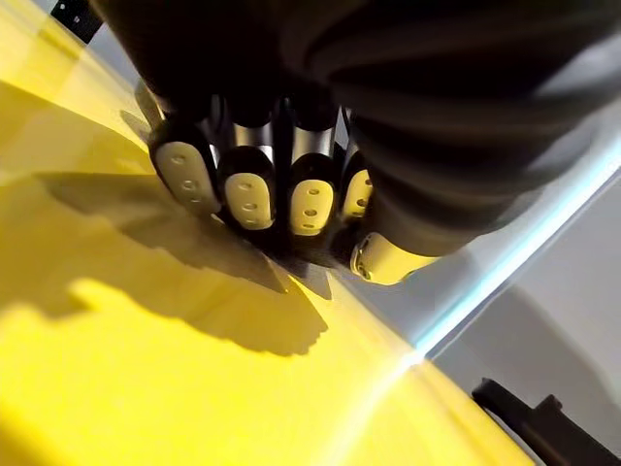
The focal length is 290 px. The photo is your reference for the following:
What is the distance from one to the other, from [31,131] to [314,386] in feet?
0.289

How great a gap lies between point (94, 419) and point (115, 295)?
18 millimetres

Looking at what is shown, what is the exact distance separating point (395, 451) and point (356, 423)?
0.017 meters

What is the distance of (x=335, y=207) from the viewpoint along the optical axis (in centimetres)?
8.4

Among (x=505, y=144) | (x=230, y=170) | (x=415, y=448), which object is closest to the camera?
(x=505, y=144)

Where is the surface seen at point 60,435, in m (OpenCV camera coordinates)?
(-0.023, 0.017, 0.026)

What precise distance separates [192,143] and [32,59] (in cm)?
10.0

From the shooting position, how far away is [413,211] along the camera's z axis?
0.222 ft

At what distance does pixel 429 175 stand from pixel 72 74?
17.4 cm

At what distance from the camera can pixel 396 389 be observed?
120 mm

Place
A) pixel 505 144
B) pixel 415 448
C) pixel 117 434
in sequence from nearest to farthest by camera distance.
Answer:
pixel 117 434 → pixel 505 144 → pixel 415 448

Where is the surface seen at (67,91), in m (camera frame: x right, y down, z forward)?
(-0.095, -0.057, 0.112)

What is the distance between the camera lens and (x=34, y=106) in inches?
3.05

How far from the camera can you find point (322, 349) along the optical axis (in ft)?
0.309

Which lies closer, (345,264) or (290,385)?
(290,385)

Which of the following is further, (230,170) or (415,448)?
(415,448)

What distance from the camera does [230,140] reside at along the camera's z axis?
6.9 centimetres

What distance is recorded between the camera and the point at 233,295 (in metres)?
0.066

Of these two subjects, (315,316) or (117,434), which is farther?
(315,316)

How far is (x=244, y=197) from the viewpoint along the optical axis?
0.255ft

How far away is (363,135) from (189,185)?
4.8cm

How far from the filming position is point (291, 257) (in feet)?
0.427

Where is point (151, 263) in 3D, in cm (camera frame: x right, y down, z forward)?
(-3.1, 0.4, 5.6)
